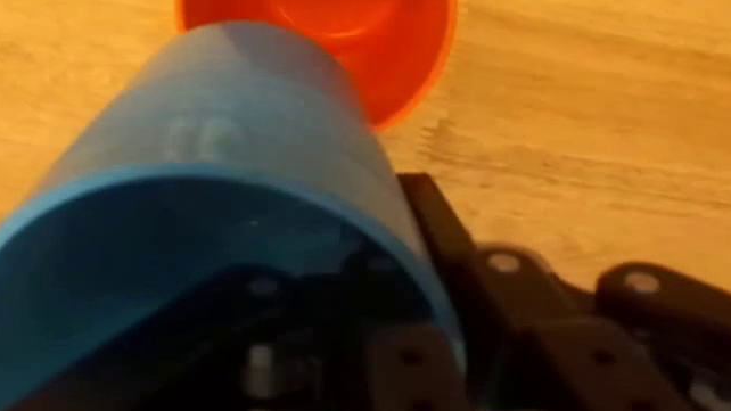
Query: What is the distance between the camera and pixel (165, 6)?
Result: Around 0.317 m
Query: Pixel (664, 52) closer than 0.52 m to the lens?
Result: Yep
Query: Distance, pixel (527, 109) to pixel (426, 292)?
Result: Around 0.218 m
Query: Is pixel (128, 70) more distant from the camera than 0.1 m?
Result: Yep
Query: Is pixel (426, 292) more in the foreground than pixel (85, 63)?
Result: Yep
